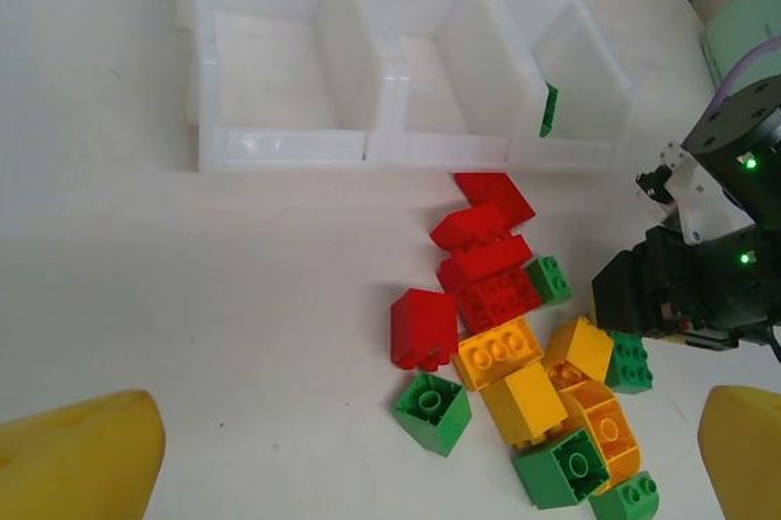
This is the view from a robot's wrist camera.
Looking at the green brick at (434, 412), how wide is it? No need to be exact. About 39 mm.
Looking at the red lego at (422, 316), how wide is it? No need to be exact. I'd put it at 40 mm.
